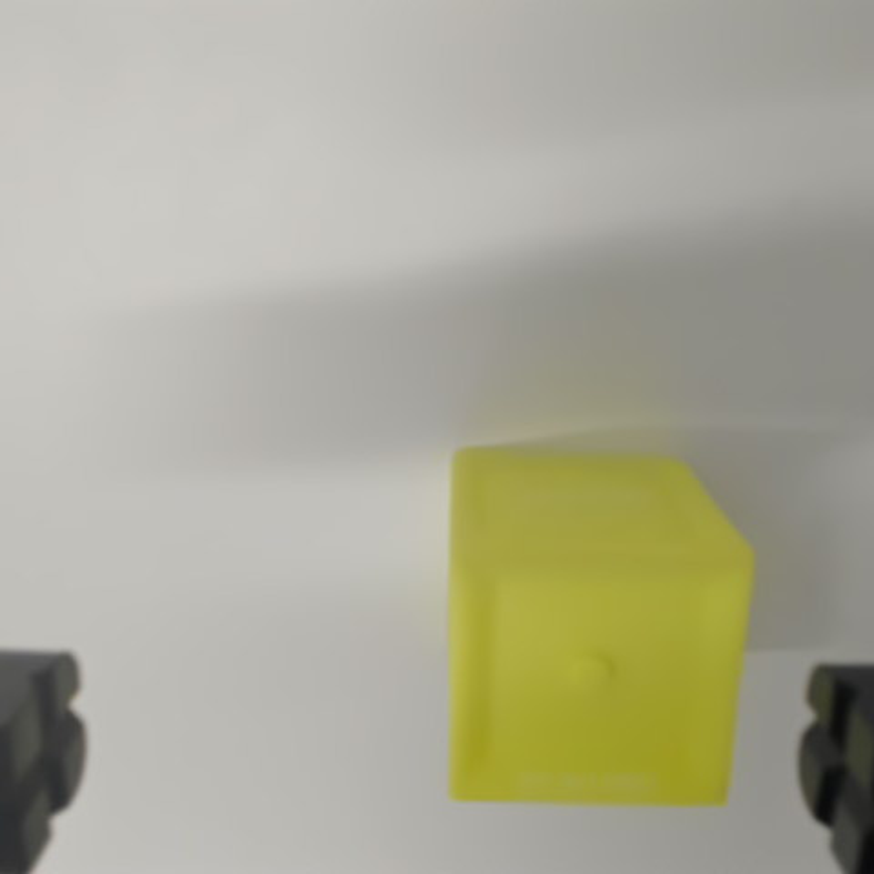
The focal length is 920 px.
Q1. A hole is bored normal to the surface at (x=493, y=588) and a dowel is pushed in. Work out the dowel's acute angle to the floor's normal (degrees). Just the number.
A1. 3

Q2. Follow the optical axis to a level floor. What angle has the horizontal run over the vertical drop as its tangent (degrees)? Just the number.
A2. 17

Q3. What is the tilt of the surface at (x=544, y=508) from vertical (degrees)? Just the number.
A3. 1

